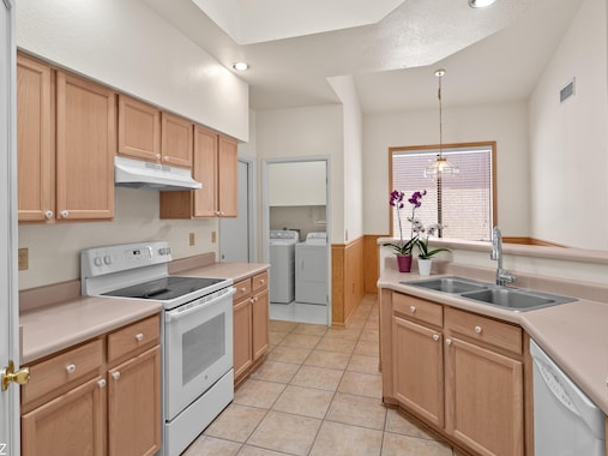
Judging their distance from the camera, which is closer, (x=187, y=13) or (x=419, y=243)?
(x=187, y=13)

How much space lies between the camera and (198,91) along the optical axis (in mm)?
2653

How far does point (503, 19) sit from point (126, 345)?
295 cm

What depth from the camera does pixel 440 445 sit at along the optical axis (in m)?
2.18

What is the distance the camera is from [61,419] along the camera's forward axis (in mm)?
1351

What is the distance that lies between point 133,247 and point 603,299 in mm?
2665

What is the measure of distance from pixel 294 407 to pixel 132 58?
2457 millimetres

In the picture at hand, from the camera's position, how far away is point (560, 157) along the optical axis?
4042 mm

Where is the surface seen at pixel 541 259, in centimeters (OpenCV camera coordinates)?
(138, 18, 222)

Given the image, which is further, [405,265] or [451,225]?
[451,225]

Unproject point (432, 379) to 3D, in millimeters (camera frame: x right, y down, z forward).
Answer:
(739, 877, 2186)

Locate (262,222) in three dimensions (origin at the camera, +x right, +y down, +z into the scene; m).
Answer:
(-0.53, -0.07, 4.53)

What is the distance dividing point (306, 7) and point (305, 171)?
3.16 m

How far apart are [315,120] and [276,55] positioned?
1.56 metres

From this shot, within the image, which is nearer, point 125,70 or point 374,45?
point 125,70

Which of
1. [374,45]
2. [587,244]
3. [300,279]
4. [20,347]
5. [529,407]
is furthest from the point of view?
[300,279]

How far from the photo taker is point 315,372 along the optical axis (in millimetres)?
3140

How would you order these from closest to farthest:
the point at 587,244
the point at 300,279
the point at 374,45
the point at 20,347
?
1. the point at 20,347
2. the point at 374,45
3. the point at 587,244
4. the point at 300,279

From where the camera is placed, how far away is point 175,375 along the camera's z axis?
6.44 ft

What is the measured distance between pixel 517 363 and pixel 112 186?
2182 millimetres

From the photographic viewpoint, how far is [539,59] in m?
4.29

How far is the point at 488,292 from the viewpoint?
2.32m

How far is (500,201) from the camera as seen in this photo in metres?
5.68
